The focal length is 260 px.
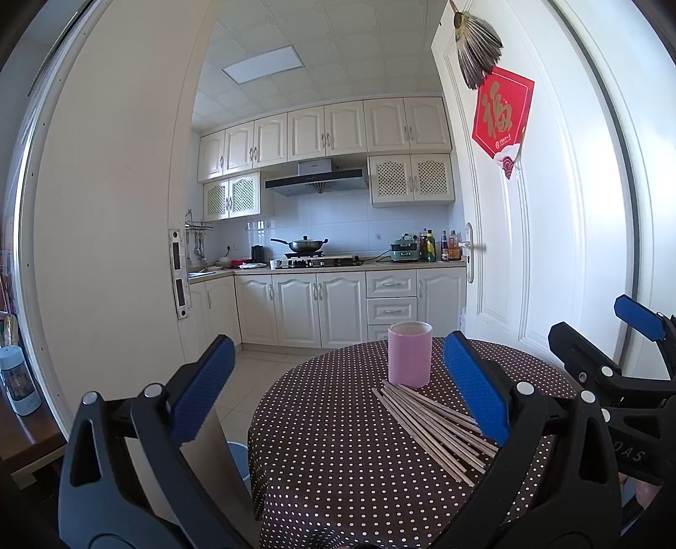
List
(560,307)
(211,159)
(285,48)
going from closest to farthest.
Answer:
(560,307)
(285,48)
(211,159)

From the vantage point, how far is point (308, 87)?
5.993 feet

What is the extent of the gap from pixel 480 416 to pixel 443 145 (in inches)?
92.48

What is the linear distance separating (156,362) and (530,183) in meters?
0.975

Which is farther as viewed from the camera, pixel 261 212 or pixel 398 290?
pixel 261 212

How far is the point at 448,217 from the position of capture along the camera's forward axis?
229.8 centimetres

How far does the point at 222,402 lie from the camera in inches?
52.06

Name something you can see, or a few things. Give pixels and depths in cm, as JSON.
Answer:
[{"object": "red door hanging", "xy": [501, 116], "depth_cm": 59.4}]

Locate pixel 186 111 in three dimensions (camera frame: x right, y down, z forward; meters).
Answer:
(-0.381, -0.372, 0.491)

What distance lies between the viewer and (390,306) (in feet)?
6.722

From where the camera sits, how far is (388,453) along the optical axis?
26.3 centimetres

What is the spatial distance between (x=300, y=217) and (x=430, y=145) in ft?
4.739

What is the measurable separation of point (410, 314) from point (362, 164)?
1.437 m

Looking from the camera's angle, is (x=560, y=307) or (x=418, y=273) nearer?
(x=560, y=307)

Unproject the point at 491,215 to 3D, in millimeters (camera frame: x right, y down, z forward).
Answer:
(515, -156, 781)

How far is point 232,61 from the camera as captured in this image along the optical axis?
1.319m

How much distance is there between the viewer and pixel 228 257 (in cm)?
285.2

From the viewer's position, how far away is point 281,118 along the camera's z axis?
2.243 m
